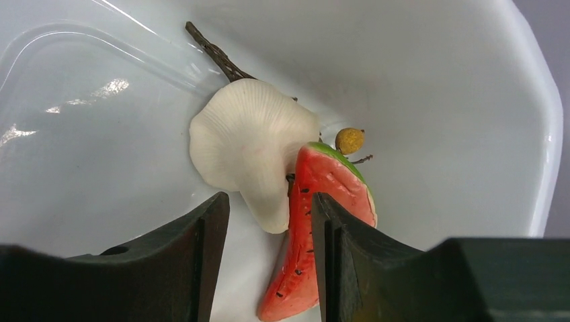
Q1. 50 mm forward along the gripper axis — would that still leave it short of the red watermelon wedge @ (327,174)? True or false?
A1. false

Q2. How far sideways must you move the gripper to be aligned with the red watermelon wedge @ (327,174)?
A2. 3.4 cm right, more or less.

